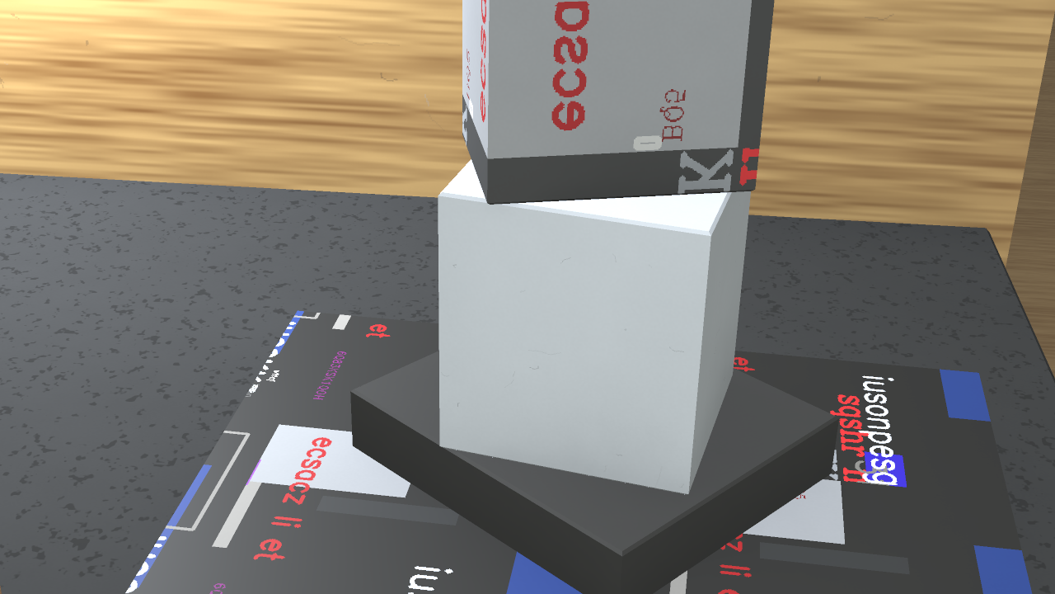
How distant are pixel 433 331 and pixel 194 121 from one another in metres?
0.221

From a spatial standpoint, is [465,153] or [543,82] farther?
[465,153]

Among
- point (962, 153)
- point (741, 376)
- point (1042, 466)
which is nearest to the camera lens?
point (741, 376)

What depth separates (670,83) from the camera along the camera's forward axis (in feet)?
1.186

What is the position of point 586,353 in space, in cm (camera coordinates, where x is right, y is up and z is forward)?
(1.5, -1.5, 38.3)

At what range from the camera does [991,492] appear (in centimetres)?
43.5

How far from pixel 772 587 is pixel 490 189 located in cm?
13.1

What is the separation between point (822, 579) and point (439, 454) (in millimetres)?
110

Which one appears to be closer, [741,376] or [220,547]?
[220,547]

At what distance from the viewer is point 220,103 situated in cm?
66.9

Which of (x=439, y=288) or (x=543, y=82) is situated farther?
(x=439, y=288)

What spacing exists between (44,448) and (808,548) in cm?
25.4

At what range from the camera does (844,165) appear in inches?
25.86

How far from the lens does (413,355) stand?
498mm

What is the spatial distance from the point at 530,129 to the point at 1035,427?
0.252 m

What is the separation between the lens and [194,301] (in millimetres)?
586

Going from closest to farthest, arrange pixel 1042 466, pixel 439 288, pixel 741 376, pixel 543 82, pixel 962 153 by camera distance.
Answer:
1. pixel 543 82
2. pixel 439 288
3. pixel 741 376
4. pixel 1042 466
5. pixel 962 153

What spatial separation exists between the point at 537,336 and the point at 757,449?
7.6 cm

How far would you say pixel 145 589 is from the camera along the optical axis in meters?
0.387

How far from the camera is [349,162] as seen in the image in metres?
0.677

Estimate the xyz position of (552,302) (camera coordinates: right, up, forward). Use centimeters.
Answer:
(0.6, -0.1, 37.9)

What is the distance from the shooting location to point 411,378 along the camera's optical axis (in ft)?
1.458

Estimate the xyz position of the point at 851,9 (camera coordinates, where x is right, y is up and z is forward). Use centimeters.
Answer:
(13.7, 12.1, 62.4)
